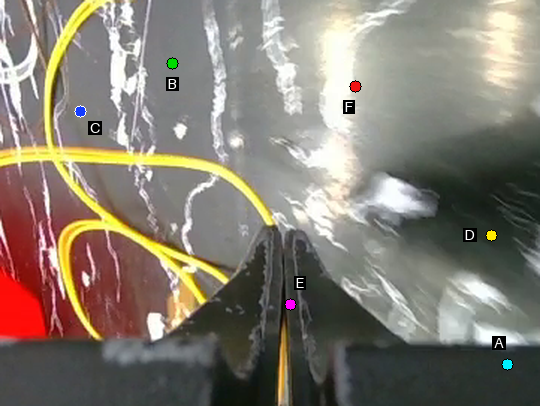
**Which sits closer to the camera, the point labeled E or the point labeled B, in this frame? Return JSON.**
{"value": "point labeled E"}

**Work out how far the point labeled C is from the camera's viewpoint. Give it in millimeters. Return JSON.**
{"value_mm": 242}

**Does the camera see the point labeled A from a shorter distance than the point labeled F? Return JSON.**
{"value": true}

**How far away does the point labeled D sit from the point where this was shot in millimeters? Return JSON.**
{"value_mm": 131}

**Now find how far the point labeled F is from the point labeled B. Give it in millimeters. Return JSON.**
{"value_mm": 73}

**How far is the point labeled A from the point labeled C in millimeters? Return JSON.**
{"value_mm": 233}

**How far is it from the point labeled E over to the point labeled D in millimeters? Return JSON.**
{"value_mm": 58}

